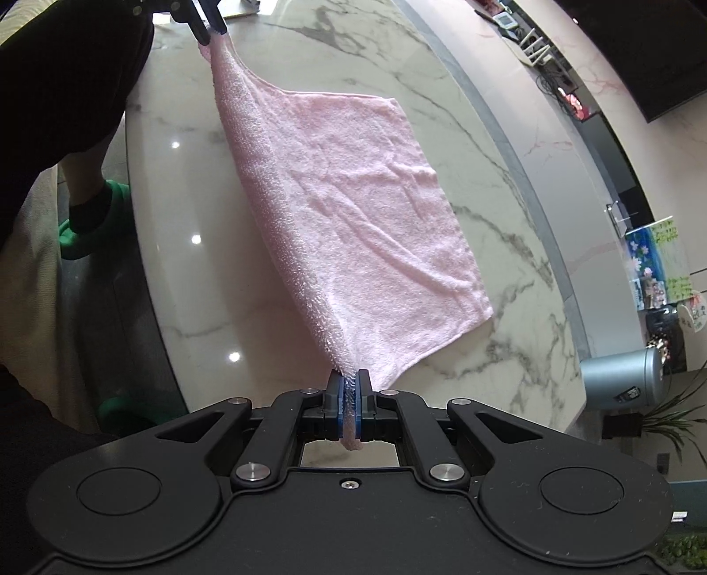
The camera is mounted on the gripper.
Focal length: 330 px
Please report the distance between the lens and pixel (79, 290). Report lengths in millimeters. Answer: roughly 505 millimetres
how far past the grey bin at (623, 376) is pixel (607, 307), depth-wise
Report lengths in millimeters. Answer: roughly 199 millimetres
Which is more close to camera, pixel (509, 202) or pixel (329, 457)? Answer: pixel (329, 457)
Is pixel (138, 93) nearer to the camera than pixel (347, 106), or the other way round? Answer: pixel (138, 93)
Estimate how far from the lens pixel (167, 139) is. Report lengths in millimeters. Answer: roughly 268 millimetres
For the log: distance between pixel (167, 139) and the grey bin at (623, 376), in millimeters? Answer: roughly 1499 millimetres
Let me check the distance from pixel (79, 290) to pixel (329, 457). Report lengths in millimeters. Answer: roughly 602 millimetres
